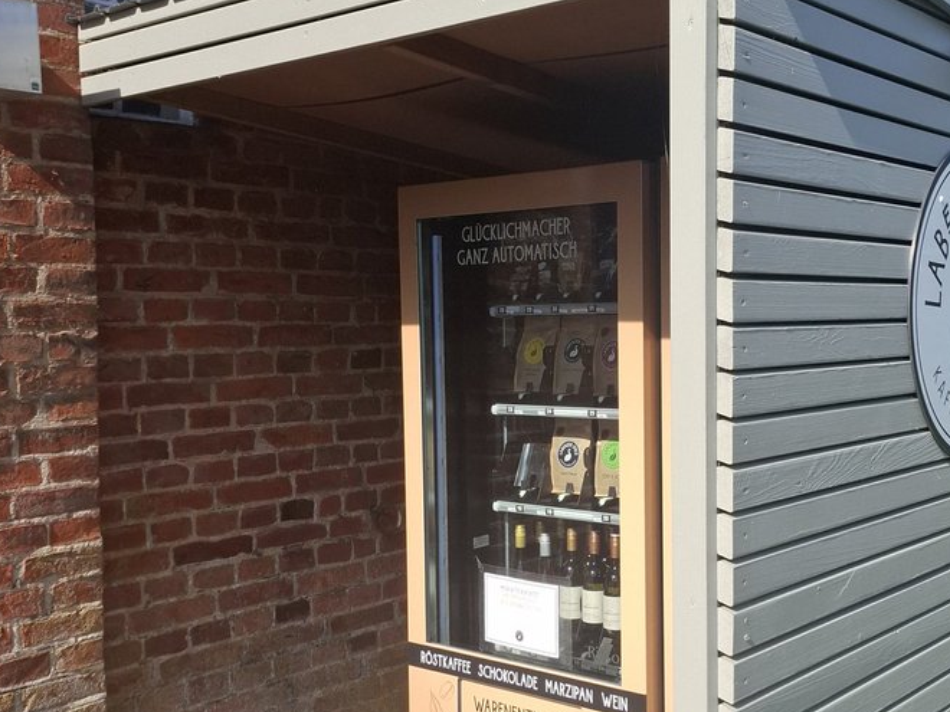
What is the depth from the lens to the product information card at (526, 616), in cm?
403.1
